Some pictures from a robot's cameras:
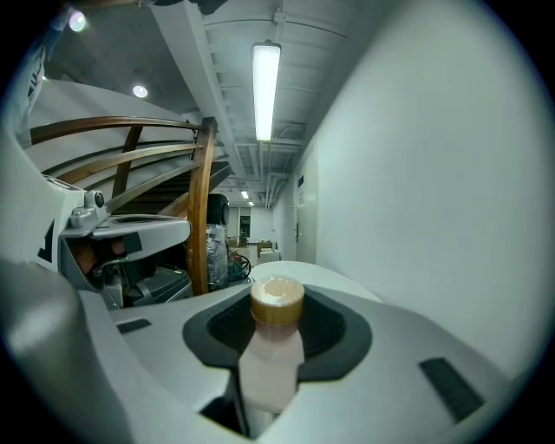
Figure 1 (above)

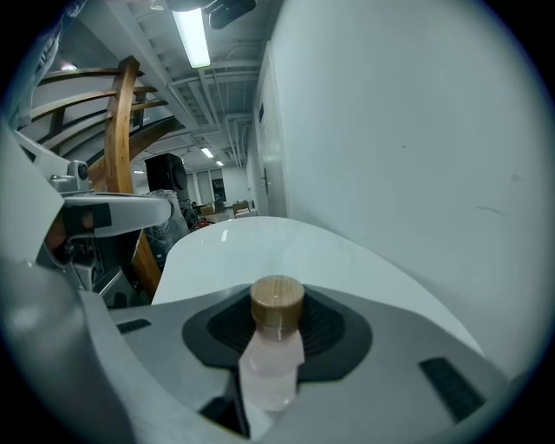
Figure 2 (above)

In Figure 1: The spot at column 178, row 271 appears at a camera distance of 26.0 inches.
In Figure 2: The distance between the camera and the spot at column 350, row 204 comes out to 10.1 inches.
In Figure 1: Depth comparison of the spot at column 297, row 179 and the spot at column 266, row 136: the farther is the spot at column 297, row 179.
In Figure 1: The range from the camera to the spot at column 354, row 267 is 20.2 inches.
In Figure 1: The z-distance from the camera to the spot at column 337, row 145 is 23.8 inches.
